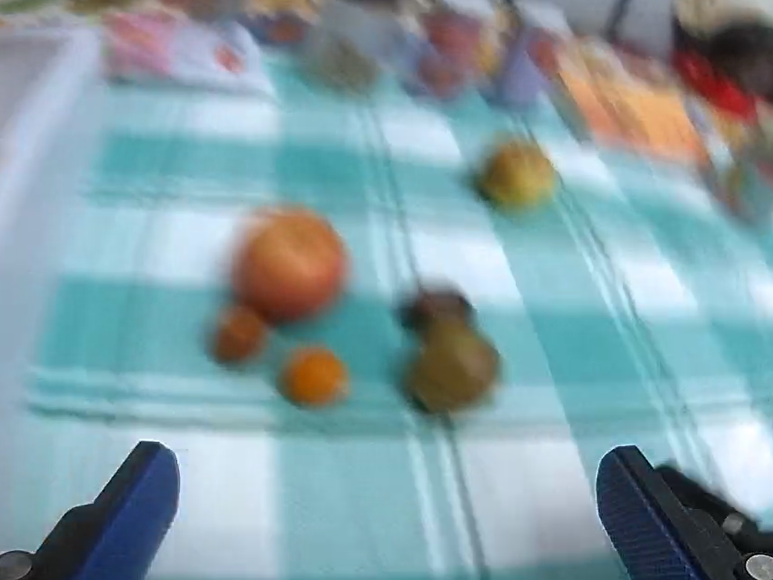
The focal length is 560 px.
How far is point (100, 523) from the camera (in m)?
0.078
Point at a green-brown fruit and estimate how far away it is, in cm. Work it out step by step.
Location: (451, 370)
Opposite edges: (436, 412), (471, 327)
Size in pixels = sqrt((471 - 436)^2 + (412 - 327)^2) = 92 px
Actual size ≈ 4.8 cm
Depth = focal length * actual size / size in pixels = 560 * 4.8 / 92 = 29.2 cm
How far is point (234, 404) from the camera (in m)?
0.274
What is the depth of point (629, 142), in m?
0.592
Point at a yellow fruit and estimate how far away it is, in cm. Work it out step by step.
Location: (517, 175)
Opposite edges: (492, 152), (543, 202)
Size in pixels = sqrt((543 - 492)^2 + (202 - 152)^2) = 71 px
Actual size ≈ 5.7 cm
Depth = focal length * actual size / size in pixels = 560 * 5.7 / 71 = 45.0 cm
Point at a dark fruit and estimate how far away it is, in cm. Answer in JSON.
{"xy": [436, 310], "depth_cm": 32.2}
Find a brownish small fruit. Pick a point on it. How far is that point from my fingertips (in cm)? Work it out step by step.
Where the fingertips would meet: at (383, 440), depth ≈ 13.1 cm
Brownish small fruit: at (239, 333), depth ≈ 28.2 cm
Ahead = object depth - fingertip depth = 28.2 - 13.1 = 15.1 cm
Right of the fingertips ≈ -7.4 cm
Down from the fingertips ≈ -1.5 cm
Straight-line distance = sqrt(ahead^2 + right^2 + down^2) = sqrt(15.1^2 + (-7.4)^2 + (-1.5)^2) = 16.9 cm
